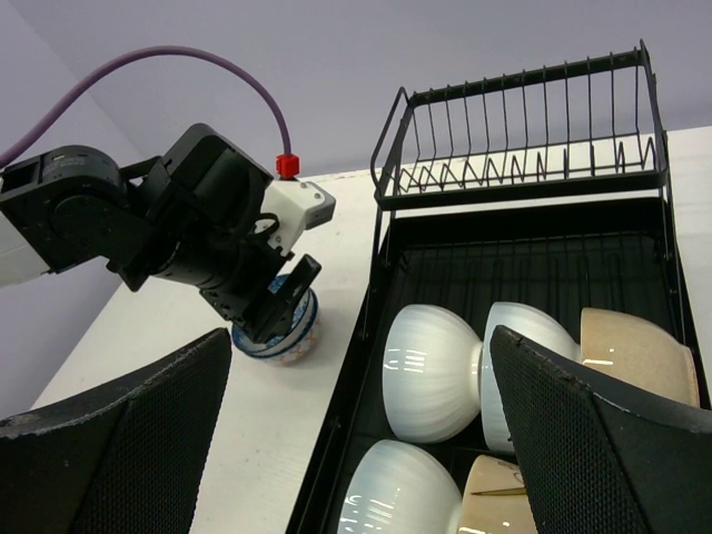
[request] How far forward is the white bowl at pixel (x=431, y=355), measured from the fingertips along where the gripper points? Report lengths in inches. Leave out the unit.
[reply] 3.1
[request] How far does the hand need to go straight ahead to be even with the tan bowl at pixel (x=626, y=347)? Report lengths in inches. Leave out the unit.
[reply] 2.3
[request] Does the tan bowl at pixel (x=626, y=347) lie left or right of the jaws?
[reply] right
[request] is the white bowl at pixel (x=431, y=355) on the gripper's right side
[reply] Yes
